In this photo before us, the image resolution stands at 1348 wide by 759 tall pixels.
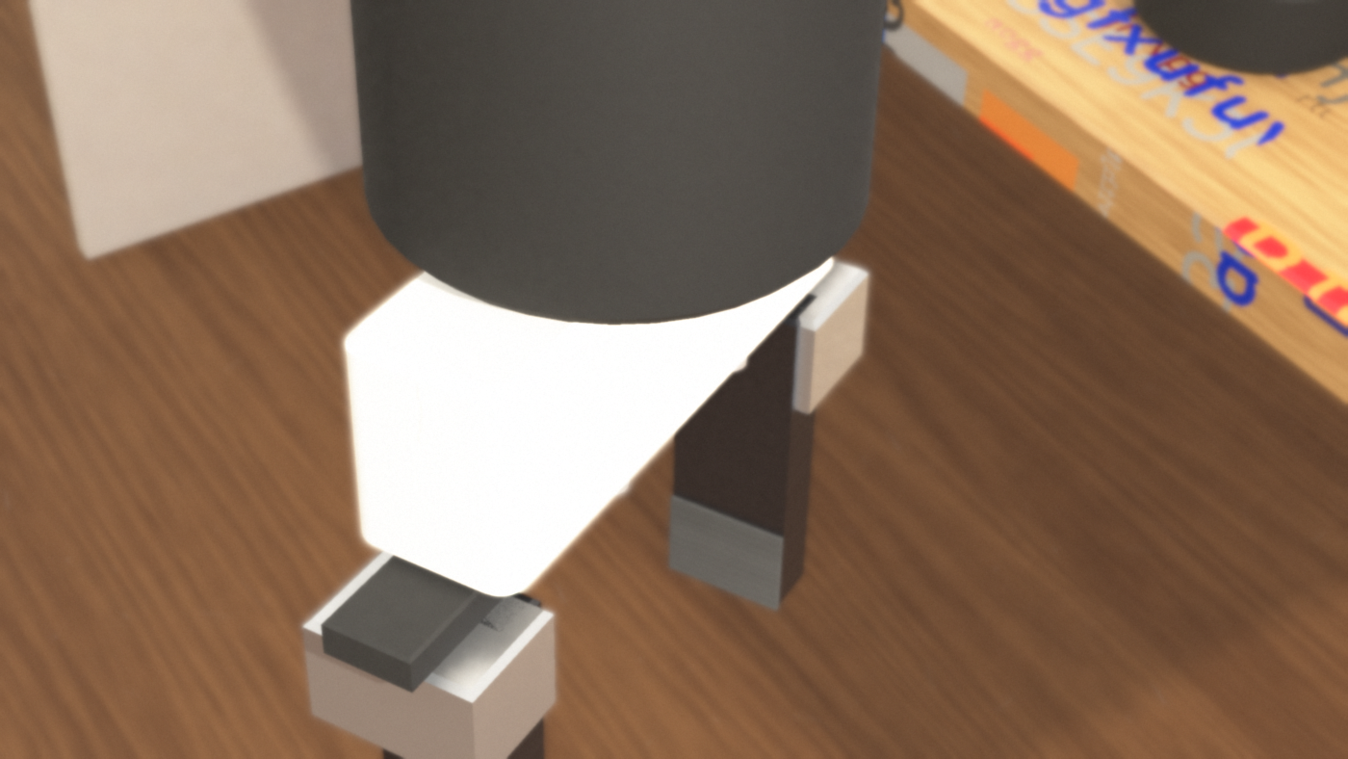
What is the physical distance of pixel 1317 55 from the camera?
0.722 meters

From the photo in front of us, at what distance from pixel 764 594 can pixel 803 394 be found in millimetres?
44

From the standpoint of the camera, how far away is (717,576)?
384 mm

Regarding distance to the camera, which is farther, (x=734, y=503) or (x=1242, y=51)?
(x=1242, y=51)

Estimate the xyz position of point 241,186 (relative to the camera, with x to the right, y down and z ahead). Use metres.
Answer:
(-0.404, -0.180, 2.042)

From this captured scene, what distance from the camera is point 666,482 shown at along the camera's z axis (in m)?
1.789

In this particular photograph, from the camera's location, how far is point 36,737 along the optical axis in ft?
5.182

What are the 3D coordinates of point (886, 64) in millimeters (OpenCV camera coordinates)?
(219, -325, 2256)

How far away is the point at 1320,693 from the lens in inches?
64.31

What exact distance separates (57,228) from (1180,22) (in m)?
1.493

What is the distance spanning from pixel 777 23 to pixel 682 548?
15.1 centimetres

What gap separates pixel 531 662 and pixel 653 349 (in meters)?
0.045

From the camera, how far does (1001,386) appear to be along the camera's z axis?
188.5cm

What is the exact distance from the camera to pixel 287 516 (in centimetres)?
175.1

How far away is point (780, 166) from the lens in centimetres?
26.5

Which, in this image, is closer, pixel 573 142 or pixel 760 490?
pixel 573 142

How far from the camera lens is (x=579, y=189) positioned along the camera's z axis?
0.259 m

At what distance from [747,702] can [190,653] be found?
0.419 m

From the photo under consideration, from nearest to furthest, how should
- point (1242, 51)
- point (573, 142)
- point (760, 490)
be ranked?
point (573, 142)
point (760, 490)
point (1242, 51)

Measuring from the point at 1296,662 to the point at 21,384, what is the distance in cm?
106.7

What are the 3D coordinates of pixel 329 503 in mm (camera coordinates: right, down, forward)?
(-277, 100, 1763)

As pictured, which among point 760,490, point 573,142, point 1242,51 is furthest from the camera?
point 1242,51
